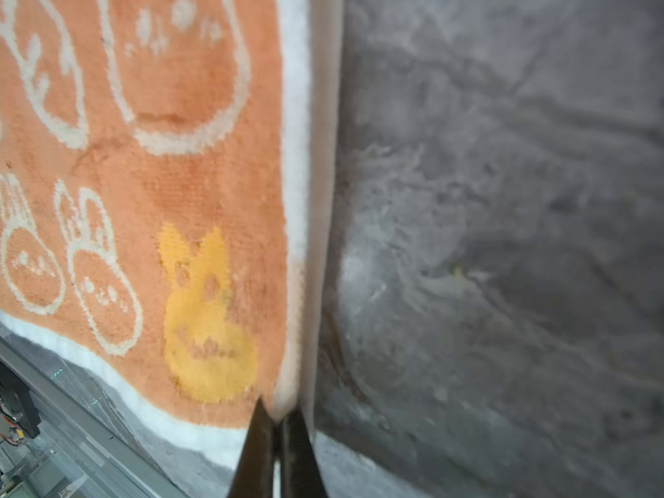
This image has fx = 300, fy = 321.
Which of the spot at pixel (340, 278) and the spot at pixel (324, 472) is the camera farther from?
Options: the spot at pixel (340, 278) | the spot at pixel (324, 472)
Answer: the spot at pixel (324, 472)
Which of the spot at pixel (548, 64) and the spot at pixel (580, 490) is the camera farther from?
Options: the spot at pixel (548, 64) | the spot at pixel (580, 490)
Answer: the spot at pixel (580, 490)
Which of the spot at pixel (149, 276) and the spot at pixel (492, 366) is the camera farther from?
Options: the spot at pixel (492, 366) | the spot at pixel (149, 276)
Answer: the spot at pixel (149, 276)
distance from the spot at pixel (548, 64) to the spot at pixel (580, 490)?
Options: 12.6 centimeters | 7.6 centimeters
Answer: 7.6 centimeters
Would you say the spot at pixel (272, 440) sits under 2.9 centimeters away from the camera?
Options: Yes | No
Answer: No
